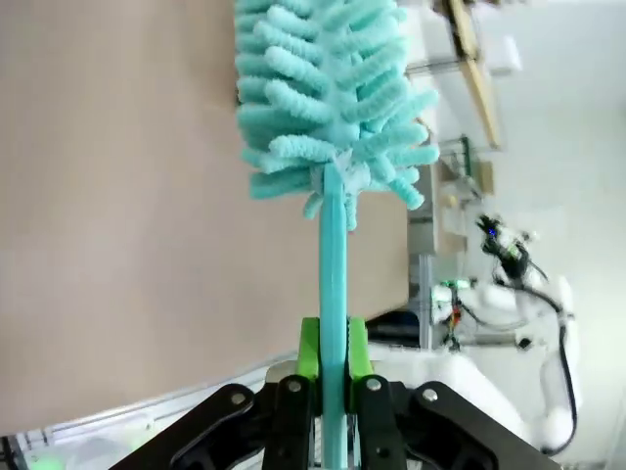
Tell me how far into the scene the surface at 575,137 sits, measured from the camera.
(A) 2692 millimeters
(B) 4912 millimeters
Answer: A
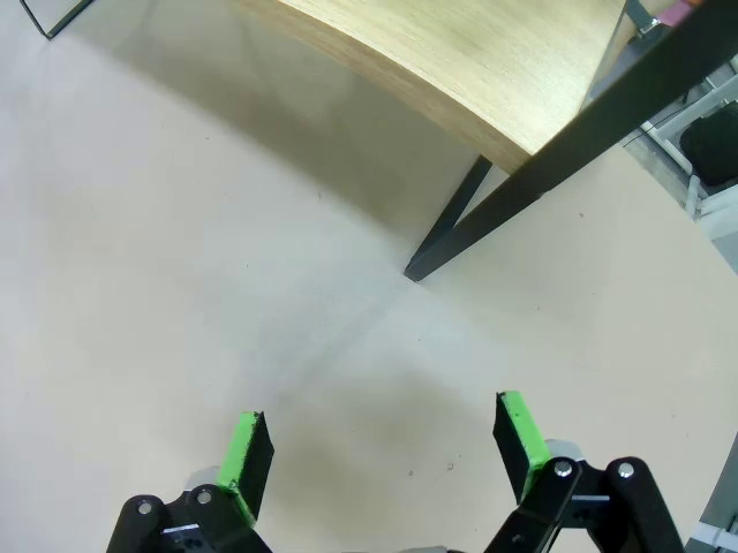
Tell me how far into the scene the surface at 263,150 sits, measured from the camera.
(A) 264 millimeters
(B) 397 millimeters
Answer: A
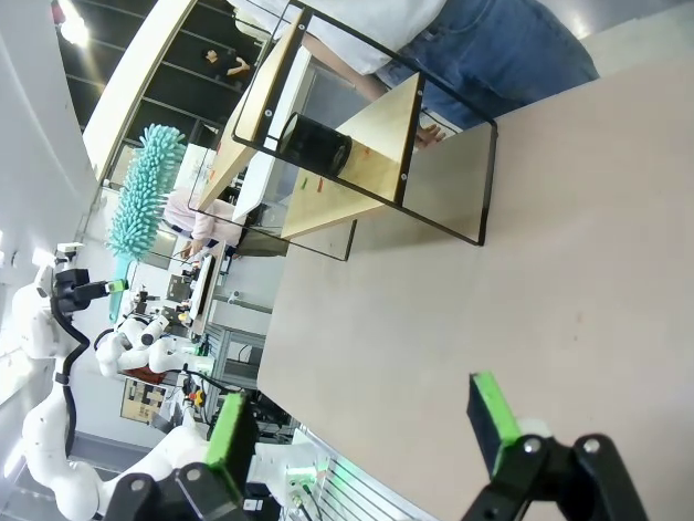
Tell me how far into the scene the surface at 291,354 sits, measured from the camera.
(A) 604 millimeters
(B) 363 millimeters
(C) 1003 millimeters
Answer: C
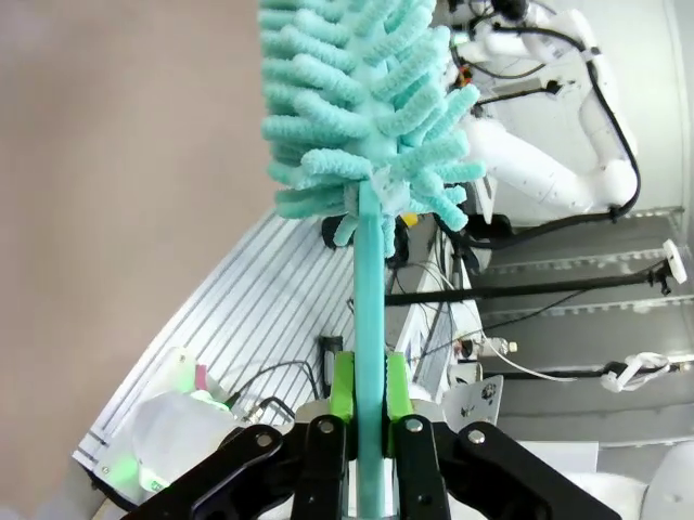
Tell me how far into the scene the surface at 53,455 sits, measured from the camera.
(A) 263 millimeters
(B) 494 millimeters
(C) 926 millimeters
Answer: A
